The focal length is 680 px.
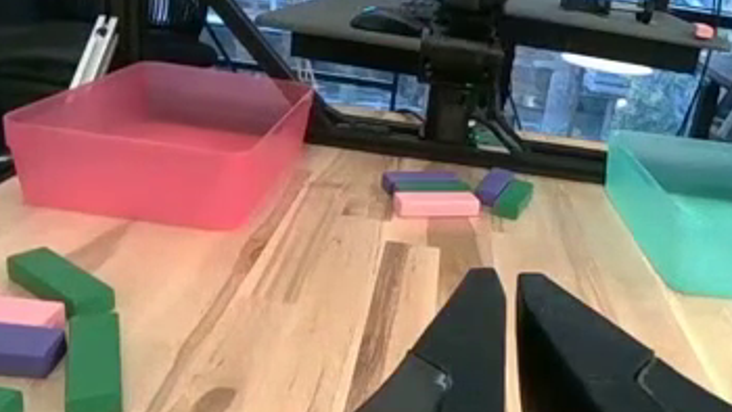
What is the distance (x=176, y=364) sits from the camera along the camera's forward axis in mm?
388

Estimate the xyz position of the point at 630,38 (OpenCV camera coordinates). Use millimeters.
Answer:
(423, -268, 1031)

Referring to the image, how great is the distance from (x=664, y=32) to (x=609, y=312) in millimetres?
746

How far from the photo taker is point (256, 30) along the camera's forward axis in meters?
0.741

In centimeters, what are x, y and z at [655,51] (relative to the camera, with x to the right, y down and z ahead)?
(46.6, -24.9, 103.0)

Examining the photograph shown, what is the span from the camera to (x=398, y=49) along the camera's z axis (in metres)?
1.118

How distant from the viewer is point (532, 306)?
0.290ft

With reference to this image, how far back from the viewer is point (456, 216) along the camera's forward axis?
2.026 ft

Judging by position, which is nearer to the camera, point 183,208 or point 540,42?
point 183,208

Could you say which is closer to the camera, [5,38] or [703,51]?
[703,51]

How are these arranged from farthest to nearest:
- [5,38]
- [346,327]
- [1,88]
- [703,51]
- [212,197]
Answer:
1. [5,38]
2. [703,51]
3. [1,88]
4. [212,197]
5. [346,327]

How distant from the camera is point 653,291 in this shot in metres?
0.512

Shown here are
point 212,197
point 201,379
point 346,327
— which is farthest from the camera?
point 212,197

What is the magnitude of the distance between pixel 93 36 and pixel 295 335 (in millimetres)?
468

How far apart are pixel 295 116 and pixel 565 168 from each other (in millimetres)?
305

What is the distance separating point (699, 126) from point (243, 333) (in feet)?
8.290

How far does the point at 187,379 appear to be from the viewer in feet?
1.238

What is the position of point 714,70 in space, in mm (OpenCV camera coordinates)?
(1283, -502, 2332)

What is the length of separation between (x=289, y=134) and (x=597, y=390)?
23.80 inches

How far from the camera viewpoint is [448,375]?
0.229 feet

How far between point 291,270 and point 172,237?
9.7 cm

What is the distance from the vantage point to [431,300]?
0.476m
